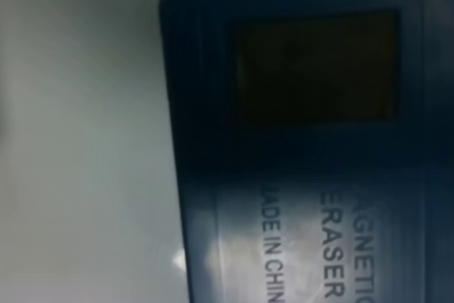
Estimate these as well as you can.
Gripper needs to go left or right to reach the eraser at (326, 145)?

right

